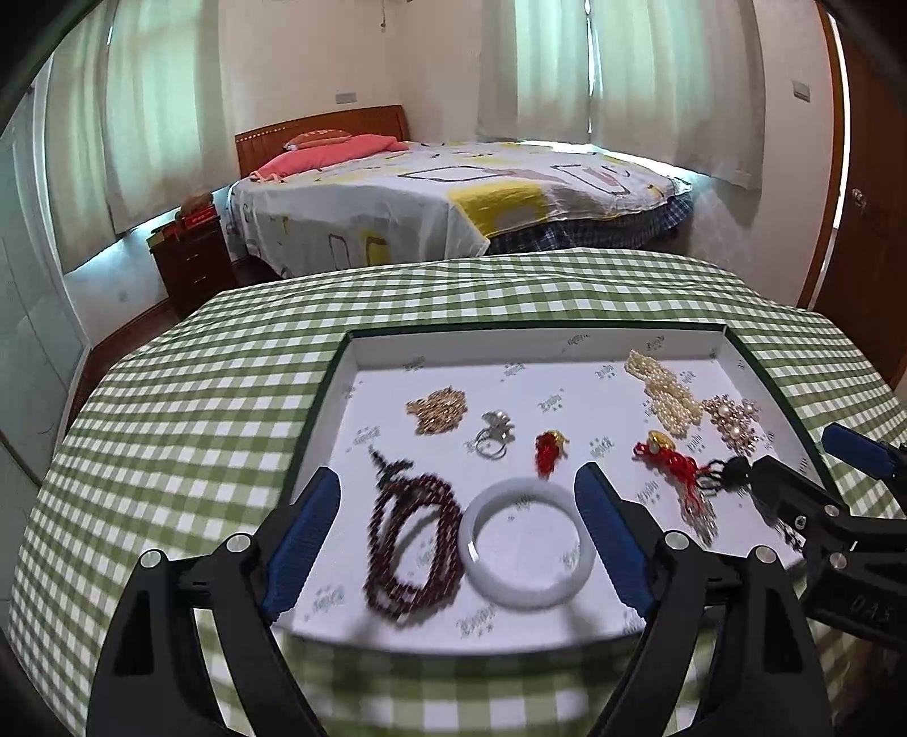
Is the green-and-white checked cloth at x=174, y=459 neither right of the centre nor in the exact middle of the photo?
yes
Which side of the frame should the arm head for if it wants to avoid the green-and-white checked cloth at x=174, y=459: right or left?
right
